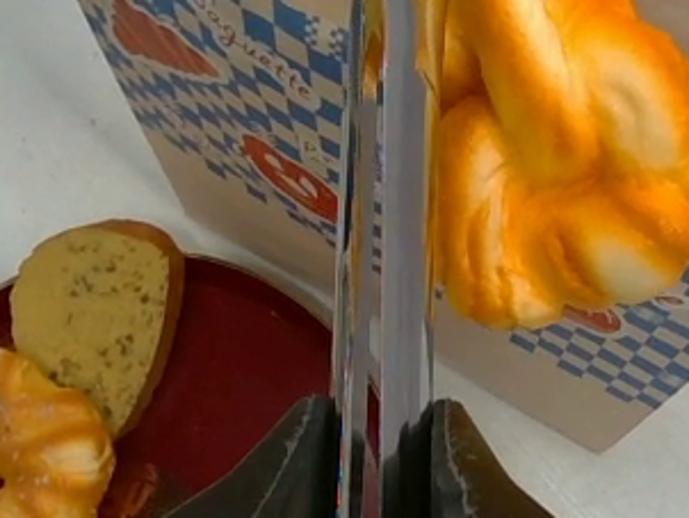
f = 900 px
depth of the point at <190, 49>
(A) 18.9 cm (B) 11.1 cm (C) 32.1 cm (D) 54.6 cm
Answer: C
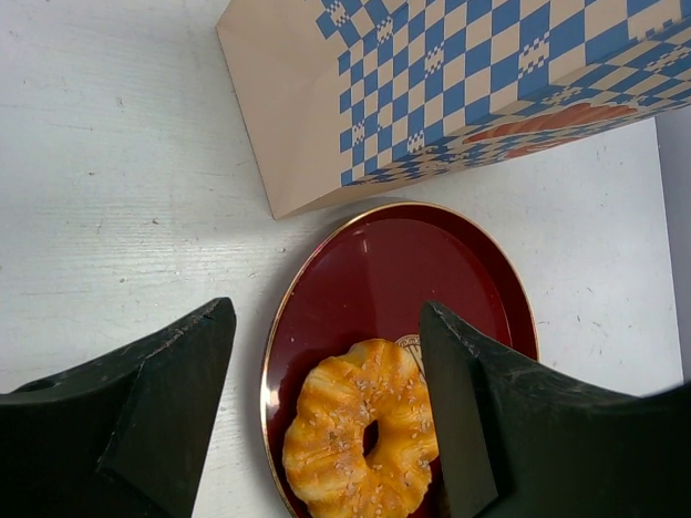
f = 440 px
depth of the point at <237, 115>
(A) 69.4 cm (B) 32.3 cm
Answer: B
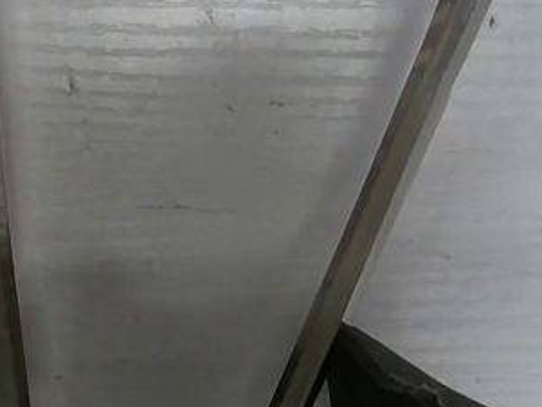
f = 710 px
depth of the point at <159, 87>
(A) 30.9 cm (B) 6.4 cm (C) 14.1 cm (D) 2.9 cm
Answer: C
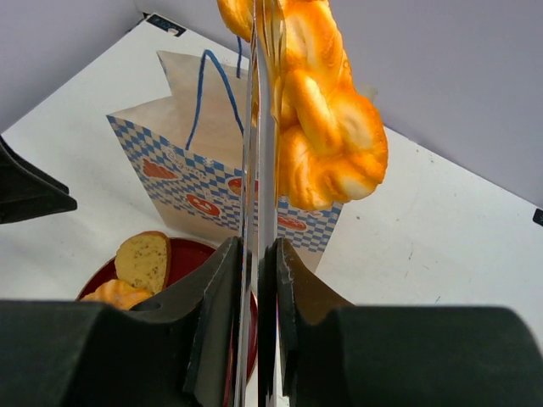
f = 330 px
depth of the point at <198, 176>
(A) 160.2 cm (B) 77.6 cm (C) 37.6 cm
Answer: C
